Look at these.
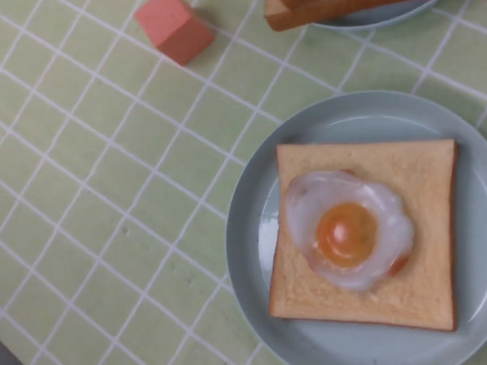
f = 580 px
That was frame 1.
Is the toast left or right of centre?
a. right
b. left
a
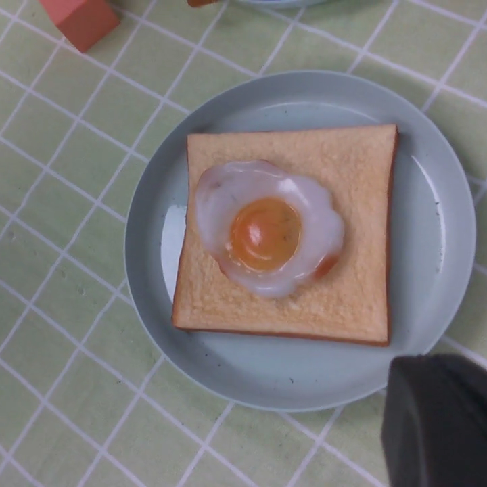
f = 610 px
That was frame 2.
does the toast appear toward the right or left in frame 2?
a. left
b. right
b
